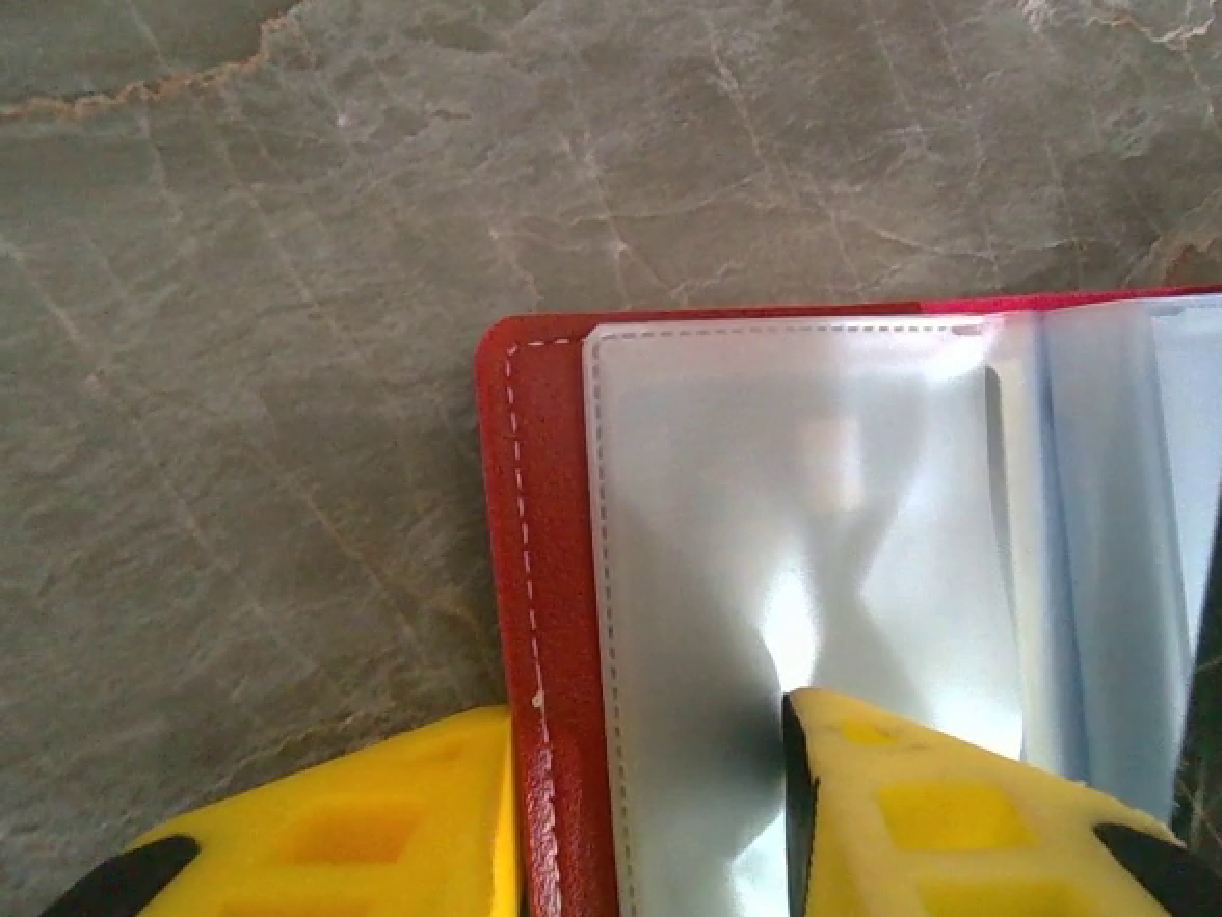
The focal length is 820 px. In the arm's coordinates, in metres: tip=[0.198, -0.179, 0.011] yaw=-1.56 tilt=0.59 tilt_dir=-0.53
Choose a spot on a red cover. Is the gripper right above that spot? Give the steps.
Red cover: pixel (528, 358)
Going straight down, the gripper lands at: (665, 736)
Offset right in the picture ≈ -0.016 m
Offset up in the picture ≈ 0.042 m
Picture right, in the arm's axes = (cos(yaw), sin(yaw)) = (cos(-1.56), sin(-1.56)) = (0.011, -1.000)
Picture up, in the arm's axes = (-sin(yaw), cos(yaw)) = (1.000, 0.011)
Move = offset right * picture right + offset up * picture up = -0.016 * (0.011, -1.000) + 0.042 * (1.000, 0.011) = (0.042, 0.016) m
Target = tip + move = (0.198, -0.179) + (0.042, 0.016) = (0.240, -0.163) m
Length of the move = sqrt(0.042^2 + 0.016^2) = 0.045 m
Lined up (within 0.02 m)? 0.045 >= 0.02, so no
